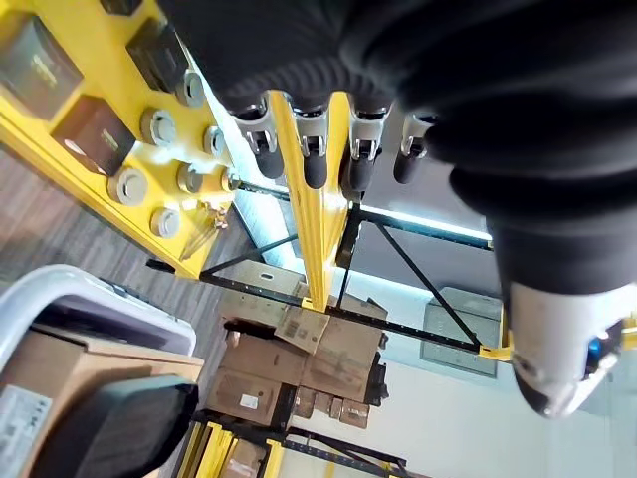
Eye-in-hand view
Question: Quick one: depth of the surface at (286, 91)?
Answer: ~8.7 centimeters

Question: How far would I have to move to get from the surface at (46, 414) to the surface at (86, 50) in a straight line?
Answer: ~59.9 centimeters

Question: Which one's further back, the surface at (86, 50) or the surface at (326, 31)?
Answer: The surface at (86, 50)

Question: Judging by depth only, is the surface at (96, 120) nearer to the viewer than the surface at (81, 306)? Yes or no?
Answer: No

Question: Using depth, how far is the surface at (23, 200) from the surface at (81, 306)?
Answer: ~55.9 centimeters

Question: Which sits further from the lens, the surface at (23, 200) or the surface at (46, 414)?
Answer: The surface at (23, 200)

